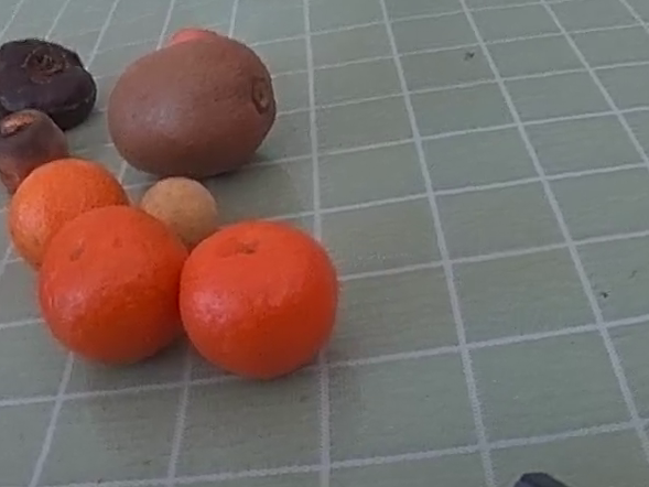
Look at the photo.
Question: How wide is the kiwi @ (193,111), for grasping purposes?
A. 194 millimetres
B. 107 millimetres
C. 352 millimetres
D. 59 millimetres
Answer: D

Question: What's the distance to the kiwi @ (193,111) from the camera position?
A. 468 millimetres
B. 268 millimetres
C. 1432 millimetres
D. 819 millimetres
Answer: B

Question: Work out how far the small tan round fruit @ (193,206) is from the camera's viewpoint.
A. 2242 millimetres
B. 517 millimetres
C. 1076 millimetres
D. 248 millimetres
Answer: D

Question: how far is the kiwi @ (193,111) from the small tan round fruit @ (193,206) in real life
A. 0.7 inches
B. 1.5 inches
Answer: B

